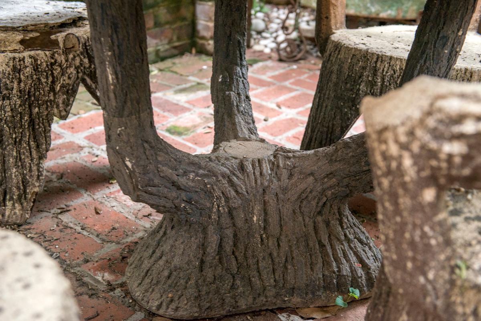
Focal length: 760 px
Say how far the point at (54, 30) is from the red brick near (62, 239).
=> 0.46 m
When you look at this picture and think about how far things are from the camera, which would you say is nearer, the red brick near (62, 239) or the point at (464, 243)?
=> the point at (464, 243)
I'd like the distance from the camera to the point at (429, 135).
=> 1.03 m
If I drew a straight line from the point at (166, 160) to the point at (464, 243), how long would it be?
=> 0.58 m
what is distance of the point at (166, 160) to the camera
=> 1.44 m
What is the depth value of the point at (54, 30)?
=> 1.66 m
